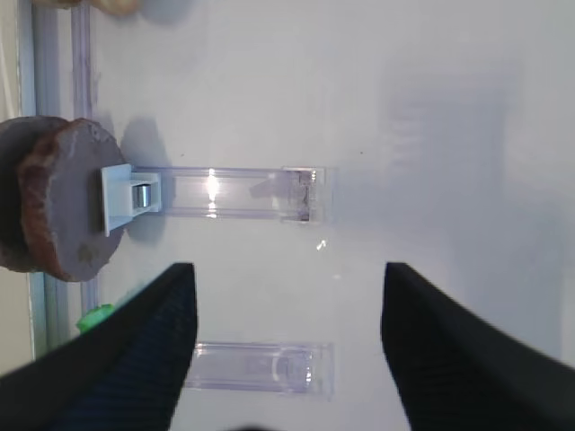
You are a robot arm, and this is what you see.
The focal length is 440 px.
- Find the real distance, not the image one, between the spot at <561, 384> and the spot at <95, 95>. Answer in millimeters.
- About 302 mm
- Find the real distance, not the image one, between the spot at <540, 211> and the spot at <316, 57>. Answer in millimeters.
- About 175 mm
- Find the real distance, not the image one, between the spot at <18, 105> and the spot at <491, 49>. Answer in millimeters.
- About 310 mm
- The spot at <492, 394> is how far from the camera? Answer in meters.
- About 0.062 m
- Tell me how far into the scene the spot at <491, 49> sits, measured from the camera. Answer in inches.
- About 10.8 in
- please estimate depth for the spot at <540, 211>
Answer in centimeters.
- About 28.5 cm
